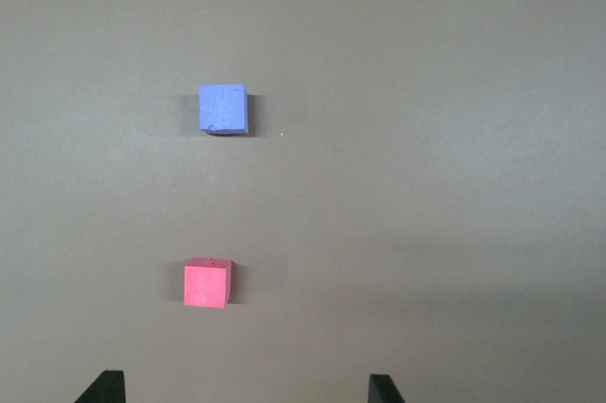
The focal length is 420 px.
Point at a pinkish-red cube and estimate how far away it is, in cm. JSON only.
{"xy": [208, 281], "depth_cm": 59.3}
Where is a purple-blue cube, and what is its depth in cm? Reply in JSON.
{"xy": [223, 109], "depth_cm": 55.9}
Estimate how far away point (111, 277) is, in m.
0.654
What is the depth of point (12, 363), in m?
0.679
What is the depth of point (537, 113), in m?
0.603
